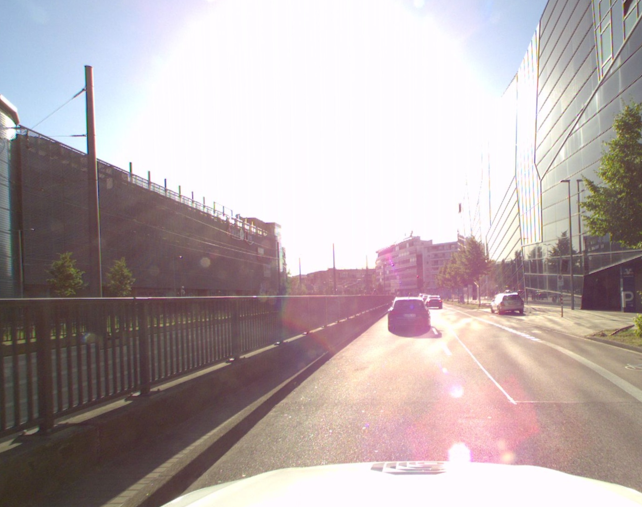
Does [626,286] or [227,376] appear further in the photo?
[626,286]

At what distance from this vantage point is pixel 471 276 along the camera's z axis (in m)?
44.4

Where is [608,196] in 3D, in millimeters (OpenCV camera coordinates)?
(8297, -1658, 11824)

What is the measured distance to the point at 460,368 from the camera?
8.46 m

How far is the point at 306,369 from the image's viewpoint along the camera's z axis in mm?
8636

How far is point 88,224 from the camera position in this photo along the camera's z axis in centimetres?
1762

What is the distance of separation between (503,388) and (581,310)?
71.5 feet

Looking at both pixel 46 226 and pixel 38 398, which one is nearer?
pixel 38 398

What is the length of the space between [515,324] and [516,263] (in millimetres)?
47111

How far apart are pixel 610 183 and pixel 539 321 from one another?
9539 millimetres

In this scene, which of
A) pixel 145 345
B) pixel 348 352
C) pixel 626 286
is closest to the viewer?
pixel 145 345

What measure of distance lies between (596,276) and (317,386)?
29893mm

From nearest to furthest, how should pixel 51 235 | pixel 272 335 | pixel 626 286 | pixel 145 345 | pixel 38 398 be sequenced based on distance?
1. pixel 38 398
2. pixel 145 345
3. pixel 272 335
4. pixel 626 286
5. pixel 51 235

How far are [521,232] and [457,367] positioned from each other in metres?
38.5

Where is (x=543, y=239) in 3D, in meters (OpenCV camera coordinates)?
(18.82, -1.24, 35.34)

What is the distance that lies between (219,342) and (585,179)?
1177cm

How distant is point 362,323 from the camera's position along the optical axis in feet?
66.7

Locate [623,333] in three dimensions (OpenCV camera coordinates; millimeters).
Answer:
(9599, 2454, 12634)

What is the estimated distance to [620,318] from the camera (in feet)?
58.0

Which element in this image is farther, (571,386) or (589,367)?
(589,367)

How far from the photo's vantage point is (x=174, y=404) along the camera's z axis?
16.6 ft

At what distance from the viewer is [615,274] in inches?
1020

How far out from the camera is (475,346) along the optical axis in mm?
11786
